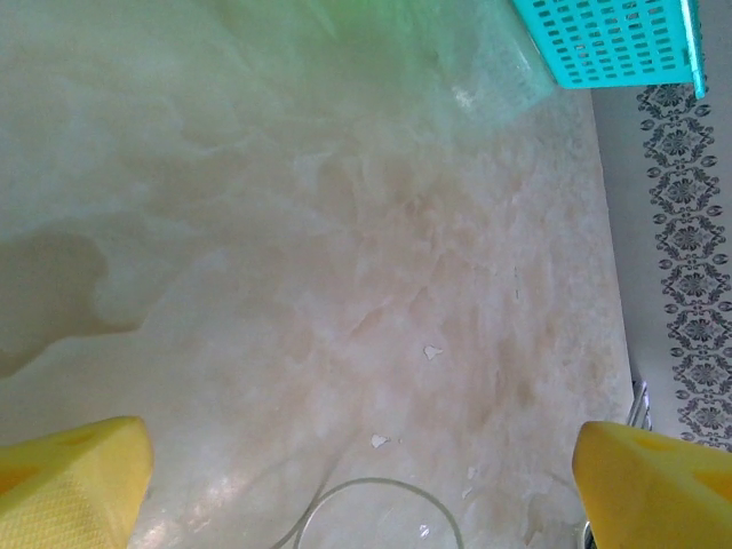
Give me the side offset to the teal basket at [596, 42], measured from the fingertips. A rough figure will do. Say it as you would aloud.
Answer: right: eighteen centimetres
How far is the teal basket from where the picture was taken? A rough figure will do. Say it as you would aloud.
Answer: thirty-four centimetres
